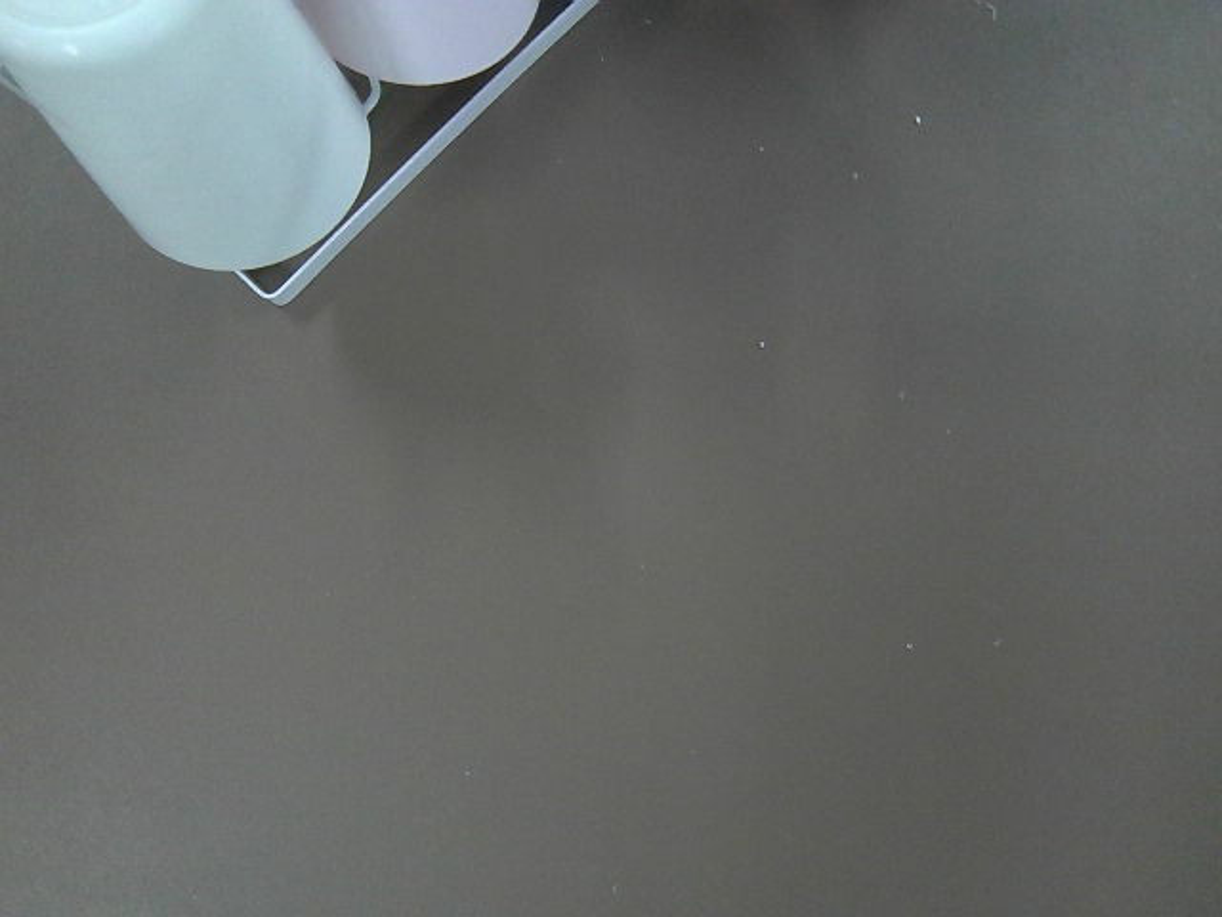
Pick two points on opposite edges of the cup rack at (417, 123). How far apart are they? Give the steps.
Real span ≈ 3.4 cm
Opposite edges: (370, 90), (436, 157)
Span in pixels = √((436 - 370)² + (157 - 90)²) = 94 px
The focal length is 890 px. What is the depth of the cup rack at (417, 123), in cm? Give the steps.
Depth = focal length · real span / span in pixels = 890 · 3.4 / 94 = 32.2 cm
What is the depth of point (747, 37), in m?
0.354
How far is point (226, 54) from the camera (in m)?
0.196
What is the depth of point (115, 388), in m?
0.340
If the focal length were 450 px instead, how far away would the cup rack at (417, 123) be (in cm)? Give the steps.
Depth = focal length · real span / span in pixels = 450 · 3.4 / 94 = 16.3 cm
